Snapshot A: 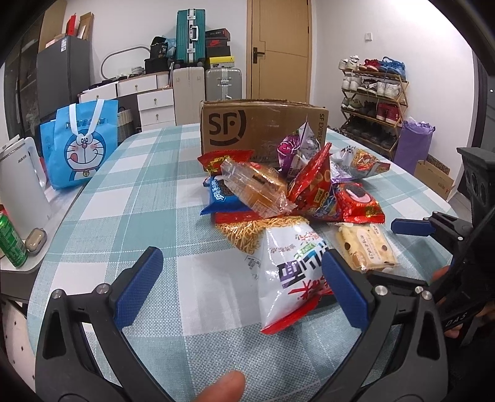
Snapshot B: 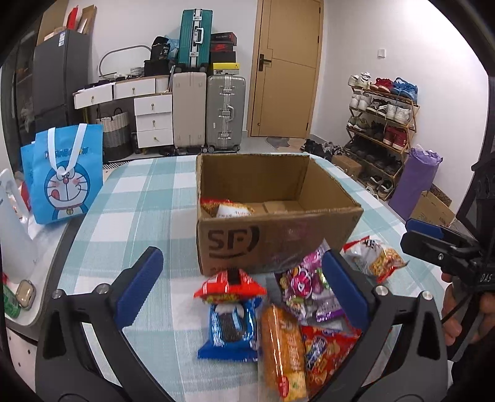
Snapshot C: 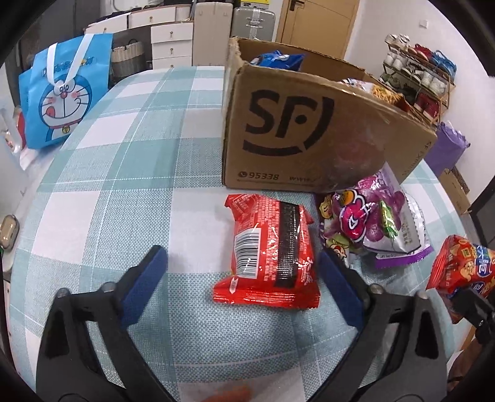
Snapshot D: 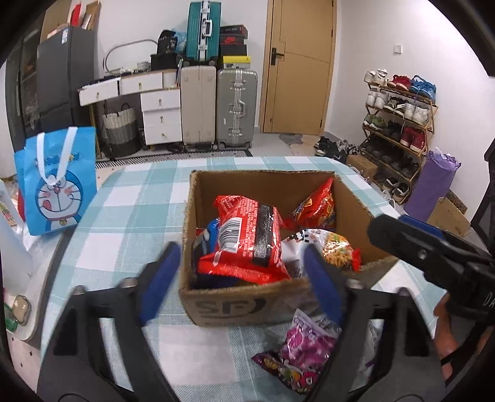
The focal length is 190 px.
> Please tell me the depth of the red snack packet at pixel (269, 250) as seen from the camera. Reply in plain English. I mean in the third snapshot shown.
Roughly 11 centimeters from the viewpoint.
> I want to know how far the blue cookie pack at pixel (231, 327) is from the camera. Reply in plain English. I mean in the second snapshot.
16 centimeters, roughly.
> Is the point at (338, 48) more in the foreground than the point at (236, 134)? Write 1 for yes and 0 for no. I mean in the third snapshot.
0
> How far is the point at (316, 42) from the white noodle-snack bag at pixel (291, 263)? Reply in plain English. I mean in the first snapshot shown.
About 309 centimeters apart.
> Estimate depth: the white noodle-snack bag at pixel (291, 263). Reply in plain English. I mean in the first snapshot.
It's 11 centimeters away.
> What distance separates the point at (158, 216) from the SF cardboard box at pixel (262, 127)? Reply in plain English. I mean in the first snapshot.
19 centimeters or so.
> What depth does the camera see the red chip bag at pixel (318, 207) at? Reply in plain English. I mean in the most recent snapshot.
It's roughly 23 centimeters from the lens.
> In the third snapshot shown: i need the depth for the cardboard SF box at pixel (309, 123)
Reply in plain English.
Estimated at 11 centimeters.
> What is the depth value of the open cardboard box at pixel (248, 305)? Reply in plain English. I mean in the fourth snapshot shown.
I'd say 13 centimeters.
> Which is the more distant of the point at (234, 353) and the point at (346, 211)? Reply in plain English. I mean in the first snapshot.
My answer is the point at (346, 211).
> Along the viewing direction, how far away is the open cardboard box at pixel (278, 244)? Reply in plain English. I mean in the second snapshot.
About 21 centimeters from the camera.
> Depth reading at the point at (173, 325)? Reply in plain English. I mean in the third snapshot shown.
I'd say 9 centimeters.
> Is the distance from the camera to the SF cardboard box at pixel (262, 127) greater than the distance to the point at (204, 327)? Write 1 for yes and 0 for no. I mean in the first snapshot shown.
1
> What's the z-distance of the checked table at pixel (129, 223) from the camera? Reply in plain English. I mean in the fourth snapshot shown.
Roughly 30 centimeters from the viewpoint.
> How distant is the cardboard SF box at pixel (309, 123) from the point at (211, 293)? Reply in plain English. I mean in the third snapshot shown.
I'd say 13 centimeters.
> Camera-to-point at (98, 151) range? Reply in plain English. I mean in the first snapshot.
The camera is 47 centimeters from the point at (98, 151).
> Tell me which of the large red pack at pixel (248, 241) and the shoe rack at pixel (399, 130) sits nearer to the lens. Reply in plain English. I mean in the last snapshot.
The large red pack is nearer the lens.
